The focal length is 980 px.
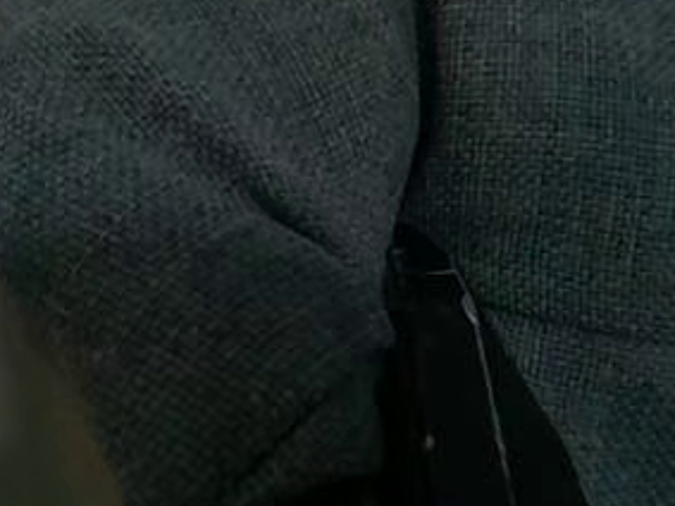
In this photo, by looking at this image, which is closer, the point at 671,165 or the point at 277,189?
the point at 277,189

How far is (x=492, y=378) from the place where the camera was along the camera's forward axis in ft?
0.264

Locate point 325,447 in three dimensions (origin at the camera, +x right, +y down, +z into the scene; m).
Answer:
(-0.001, 0.014, 0.071)

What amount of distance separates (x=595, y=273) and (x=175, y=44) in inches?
2.05

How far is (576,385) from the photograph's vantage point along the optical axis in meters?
0.107

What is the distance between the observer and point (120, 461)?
7.0 centimetres

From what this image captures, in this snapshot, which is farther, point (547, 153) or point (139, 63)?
point (547, 153)

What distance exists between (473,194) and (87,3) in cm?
4.5

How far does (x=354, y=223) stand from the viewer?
0.084m

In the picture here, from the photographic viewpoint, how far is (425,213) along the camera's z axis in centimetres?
10.6

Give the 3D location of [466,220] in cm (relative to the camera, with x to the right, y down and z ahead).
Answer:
(1.4, -0.3, 10.5)

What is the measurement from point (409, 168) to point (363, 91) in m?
0.013

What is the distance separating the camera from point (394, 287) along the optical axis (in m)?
0.091

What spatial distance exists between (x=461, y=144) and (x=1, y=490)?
0.841 ft

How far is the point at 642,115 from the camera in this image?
105mm

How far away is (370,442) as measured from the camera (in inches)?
2.95

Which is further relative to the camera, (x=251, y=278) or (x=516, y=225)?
(x=516, y=225)

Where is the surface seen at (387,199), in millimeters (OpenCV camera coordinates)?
(5, -5, 93)

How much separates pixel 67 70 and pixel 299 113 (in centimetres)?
2.1

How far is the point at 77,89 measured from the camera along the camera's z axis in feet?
0.243

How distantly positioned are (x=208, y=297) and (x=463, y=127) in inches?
1.71
